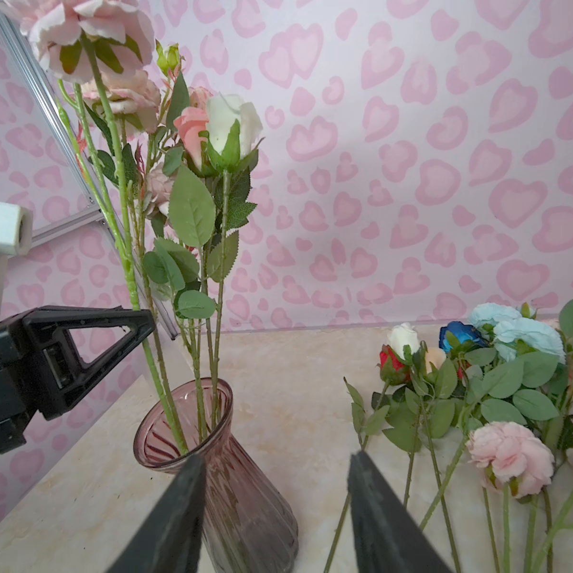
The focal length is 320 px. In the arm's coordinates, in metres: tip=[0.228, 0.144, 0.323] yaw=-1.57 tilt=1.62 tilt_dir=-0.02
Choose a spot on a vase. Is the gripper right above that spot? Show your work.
Vase: at (250, 535)
Where the gripper would land: below the picture
Error right in the picture ≈ -0.109 m
Error up in the picture ≈ 0.135 m
Picture right, in the arm's axes = (cos(yaw), sin(yaw)) = (cos(-1.57), sin(-1.57)) = (0.001, -1.000)
Picture up, in the arm's axes = (-sin(yaw), cos(yaw)) = (1.000, 0.001)
Move = error right × picture right + error up × picture up = -0.109 × (0.001, -1.000) + 0.135 × (1.000, 0.001) = (0.135, 0.109) m
Target = tip + move = (0.228, 0.144) + (0.135, 0.109) = (0.363, 0.253) m
Distance to move = √(0.135² + 0.109²) = 0.174 m
Lined up (within 0.02 m)? 0.174 ≥ 0.02, so no
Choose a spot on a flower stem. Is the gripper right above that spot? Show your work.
Flower stem: at (482, 488)
Where the gripper would land: below the picture
Error right in the picture ≈ 0.131 m
Error up in the picture ≈ 0.165 m
Picture right, in the arm's axes = (cos(yaw), sin(yaw)) = (cos(-1.57), sin(-1.57)) = (0.001, -1.000)
Picture up, in the arm's axes = (-sin(yaw), cos(yaw)) = (1.000, 0.001)
Move = error right × picture right + error up × picture up = 0.131 × (0.001, -1.000) + 0.165 × (1.000, 0.001) = (0.165, -0.131) m
Target = tip + move = (0.228, 0.144) + (0.165, -0.131) = (0.393, 0.013) m
Distance to move = √(0.165² + (-0.131)²) = 0.211 m
Lined up (within 0.02 m)? 0.211 ≥ 0.02, so no
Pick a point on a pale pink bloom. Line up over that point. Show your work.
Pale pink bloom: at (504, 446)
Where the gripper would land: below the picture
Error right in the picture ≈ 0.158 m
Error up in the picture ≈ 0.166 m
Picture right, in the arm's axes = (cos(yaw), sin(yaw)) = (cos(-1.57), sin(-1.57)) = (0.001, -1.000)
Picture up, in the arm's axes = (-sin(yaw), cos(yaw)) = (1.000, 0.001)
Move = error right × picture right + error up × picture up = 0.158 × (0.001, -1.000) + 0.166 × (1.000, 0.001) = (0.166, -0.158) m
Target = tip + move = (0.228, 0.144) + (0.166, -0.158) = (0.394, -0.014) m
Distance to move = √(0.166² + (-0.158)²) = 0.229 m
Already lined up (within 0.02 m)? 0.229 ≥ 0.02, so no
